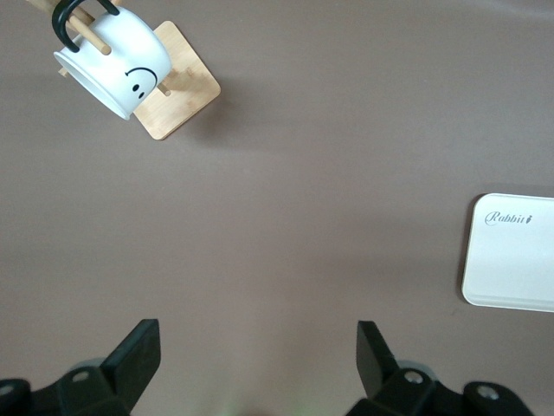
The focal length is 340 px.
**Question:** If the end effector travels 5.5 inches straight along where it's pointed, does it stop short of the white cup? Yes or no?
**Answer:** yes

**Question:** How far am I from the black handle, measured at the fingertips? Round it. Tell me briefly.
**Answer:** About 14 inches.

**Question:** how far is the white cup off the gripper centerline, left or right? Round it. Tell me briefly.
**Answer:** Close to 6 inches left.

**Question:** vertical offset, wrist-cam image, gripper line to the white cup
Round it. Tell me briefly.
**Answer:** Shift 7 inches up to line up.

